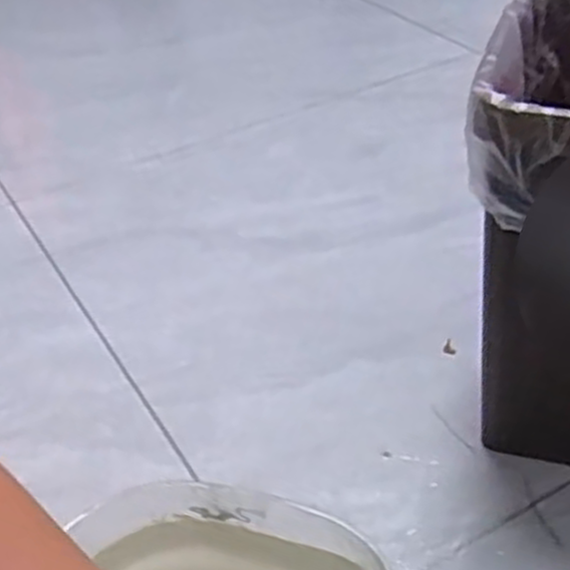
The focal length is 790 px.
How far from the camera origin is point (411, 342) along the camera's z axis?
818 millimetres

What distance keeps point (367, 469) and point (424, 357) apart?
165 mm

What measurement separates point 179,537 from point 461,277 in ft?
1.578

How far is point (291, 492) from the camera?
25.91 inches

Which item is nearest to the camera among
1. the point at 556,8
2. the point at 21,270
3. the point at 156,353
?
the point at 556,8

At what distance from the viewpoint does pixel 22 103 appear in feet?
6.755

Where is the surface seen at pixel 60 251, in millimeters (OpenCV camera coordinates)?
(-280, -36, 1058)

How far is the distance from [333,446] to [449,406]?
0.386ft

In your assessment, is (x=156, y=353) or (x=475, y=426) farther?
(x=156, y=353)

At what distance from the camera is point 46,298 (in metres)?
0.962

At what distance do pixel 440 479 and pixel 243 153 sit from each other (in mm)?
709

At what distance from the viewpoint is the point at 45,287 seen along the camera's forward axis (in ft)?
3.233

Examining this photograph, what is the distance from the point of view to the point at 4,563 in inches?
10.18

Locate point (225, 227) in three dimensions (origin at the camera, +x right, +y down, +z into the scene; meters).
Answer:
(-0.071, -0.066, 1.019)

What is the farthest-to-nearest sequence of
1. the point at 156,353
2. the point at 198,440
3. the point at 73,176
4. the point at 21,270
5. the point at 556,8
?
the point at 73,176 > the point at 21,270 > the point at 156,353 > the point at 198,440 > the point at 556,8

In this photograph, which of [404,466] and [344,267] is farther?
[344,267]

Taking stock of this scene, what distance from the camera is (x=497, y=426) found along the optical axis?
67.6 centimetres

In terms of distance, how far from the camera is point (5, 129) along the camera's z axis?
201.2 centimetres

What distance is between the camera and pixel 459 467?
2.180 feet

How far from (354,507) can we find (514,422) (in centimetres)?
16.1

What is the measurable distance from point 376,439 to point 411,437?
3.2 centimetres

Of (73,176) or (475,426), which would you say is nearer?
(475,426)

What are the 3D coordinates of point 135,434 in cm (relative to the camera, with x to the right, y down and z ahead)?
(-14.0, 14.3, 75.2)
